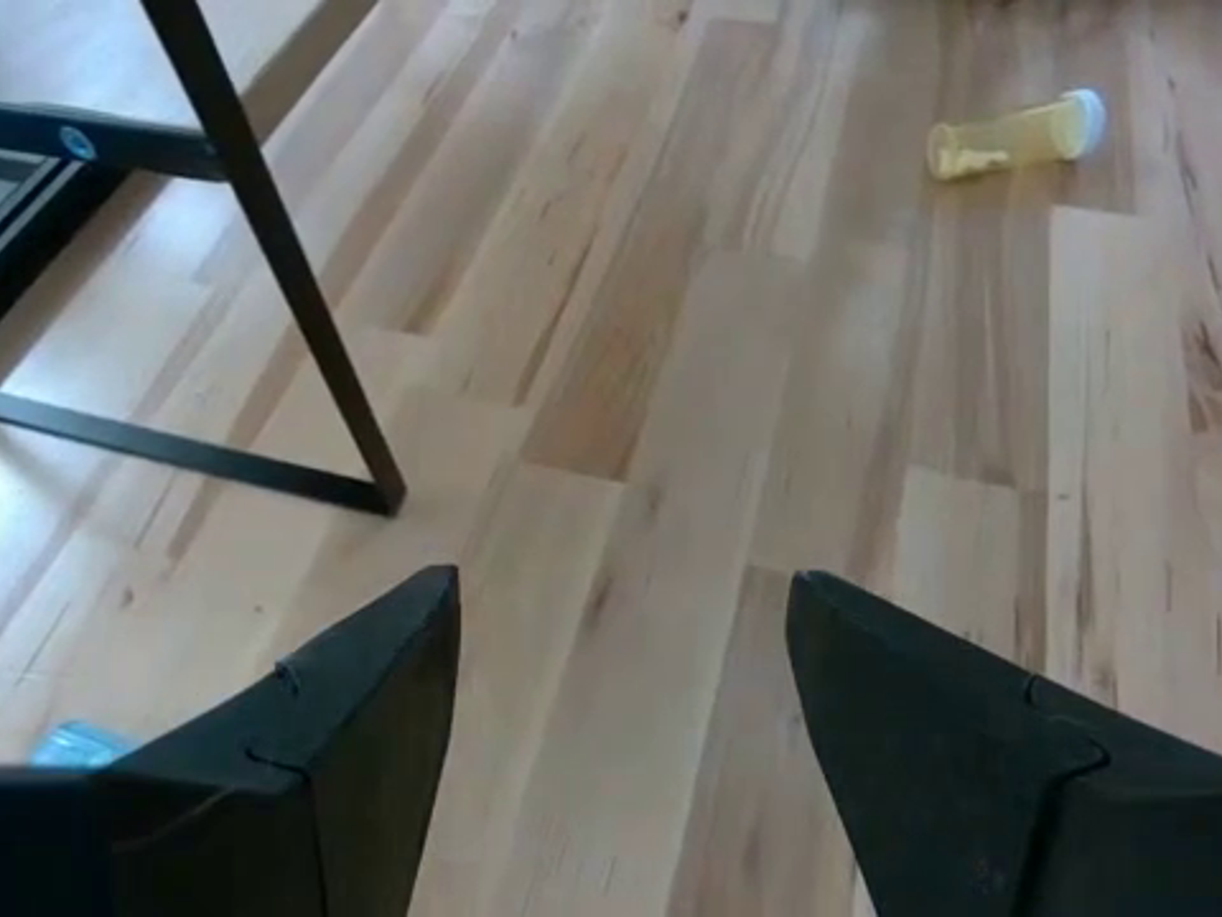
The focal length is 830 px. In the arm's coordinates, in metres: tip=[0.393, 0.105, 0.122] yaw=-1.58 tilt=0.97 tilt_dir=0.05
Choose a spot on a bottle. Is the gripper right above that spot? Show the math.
Bottle: pixel (1050, 131)
Spot straight below the gripper: (650, 825)
Gap right in the picture ≈ 0.177 m
Gap up in the picture ≈ 0.257 m
Picture right, in the arm's axes = (cos(yaw), sin(yaw)) = (cos(-1.58), sin(-1.58)) = (-0.009, -1.000)
Picture up, in the arm's axes = (-sin(yaw), cos(yaw)) = (1.000, -0.009)
Move = gap right * picture right + gap up * picture up = 0.177 * (-0.009, -1.000) + 0.257 * (1.000, -0.009) = (0.255, -0.179) m
Target = tip + move = (0.393, 0.105) + (0.255, -0.179) = (0.648, -0.074) m
Distance to move = sqrt(0.255^2 + (-0.179)^2) = 0.312 m
Lined up (within 0.02 m)? 0.312 >= 0.02, so no
